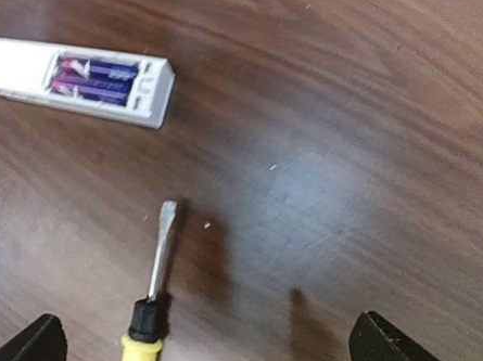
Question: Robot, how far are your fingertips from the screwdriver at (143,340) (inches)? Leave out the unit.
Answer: 2.9

